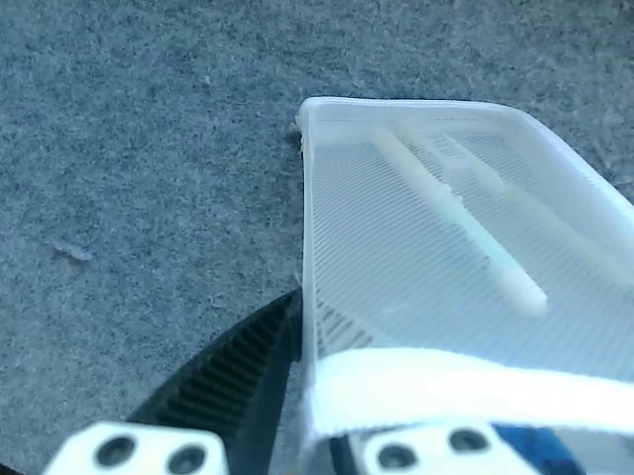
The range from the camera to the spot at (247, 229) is 257 millimeters.
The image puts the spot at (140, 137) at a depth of 256 millimeters.
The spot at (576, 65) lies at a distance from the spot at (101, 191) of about 275 millimeters.
